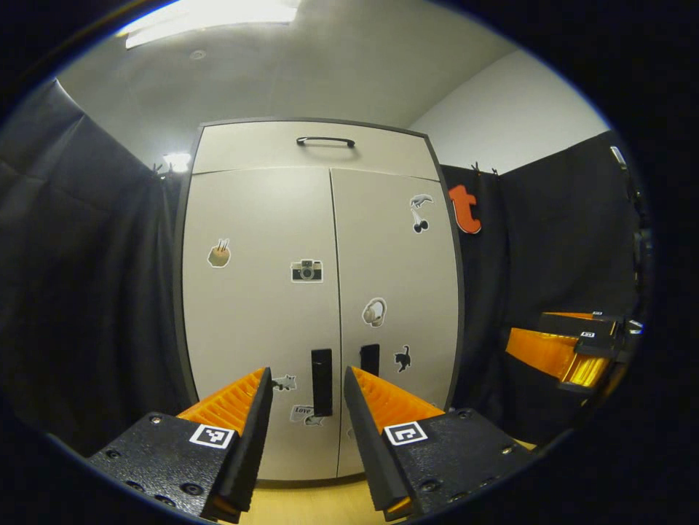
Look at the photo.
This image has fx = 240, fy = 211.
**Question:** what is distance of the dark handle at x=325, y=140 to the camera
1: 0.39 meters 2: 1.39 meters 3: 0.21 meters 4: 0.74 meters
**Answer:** 1: 0.39 meters

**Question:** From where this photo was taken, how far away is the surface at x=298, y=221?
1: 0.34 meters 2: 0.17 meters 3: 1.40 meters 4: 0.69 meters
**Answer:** 1: 0.34 meters

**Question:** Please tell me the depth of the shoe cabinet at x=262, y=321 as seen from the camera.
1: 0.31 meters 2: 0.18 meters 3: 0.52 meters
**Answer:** 1: 0.31 meters

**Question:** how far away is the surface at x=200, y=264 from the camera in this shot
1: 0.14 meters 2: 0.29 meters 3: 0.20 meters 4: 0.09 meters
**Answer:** 2: 0.29 meters

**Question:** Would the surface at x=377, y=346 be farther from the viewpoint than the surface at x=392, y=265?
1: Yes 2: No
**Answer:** 2: No

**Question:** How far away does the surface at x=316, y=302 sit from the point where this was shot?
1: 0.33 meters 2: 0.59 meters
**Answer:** 1: 0.33 meters

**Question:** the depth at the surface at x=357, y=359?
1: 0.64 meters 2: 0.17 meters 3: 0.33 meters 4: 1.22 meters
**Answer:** 3: 0.33 meters

